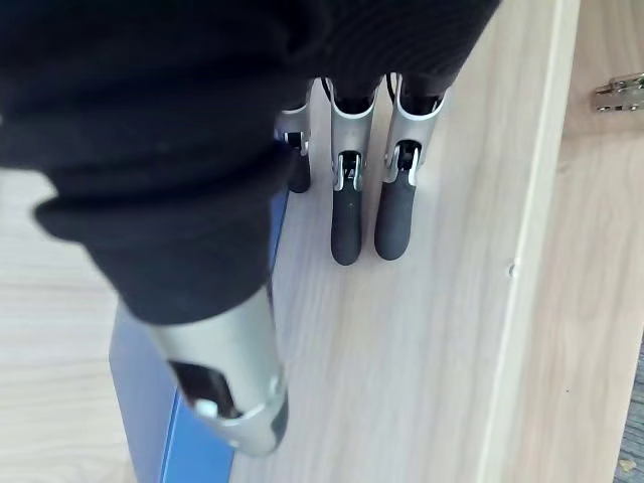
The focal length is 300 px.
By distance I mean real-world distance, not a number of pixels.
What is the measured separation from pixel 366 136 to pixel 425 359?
0.311 ft

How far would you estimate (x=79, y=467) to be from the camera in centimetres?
33.0

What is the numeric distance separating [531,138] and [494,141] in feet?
0.038

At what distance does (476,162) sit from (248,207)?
0.337ft

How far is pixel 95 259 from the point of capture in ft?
0.171

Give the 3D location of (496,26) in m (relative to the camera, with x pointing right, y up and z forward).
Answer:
(0.075, 0.092, 0.122)

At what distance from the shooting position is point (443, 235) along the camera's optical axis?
0.123m

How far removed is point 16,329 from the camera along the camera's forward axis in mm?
299

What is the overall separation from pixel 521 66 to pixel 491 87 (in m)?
0.011

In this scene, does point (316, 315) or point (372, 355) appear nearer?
point (372, 355)

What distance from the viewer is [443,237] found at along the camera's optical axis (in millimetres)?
123

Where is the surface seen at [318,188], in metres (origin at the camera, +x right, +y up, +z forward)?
(0.003, 0.038, 0.176)

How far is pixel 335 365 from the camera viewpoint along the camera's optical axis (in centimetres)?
15.0

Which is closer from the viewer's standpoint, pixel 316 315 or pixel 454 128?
pixel 454 128

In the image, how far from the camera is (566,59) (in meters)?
0.110

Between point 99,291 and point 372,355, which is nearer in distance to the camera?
point 372,355

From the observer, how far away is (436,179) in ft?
0.418

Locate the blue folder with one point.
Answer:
[151,404]
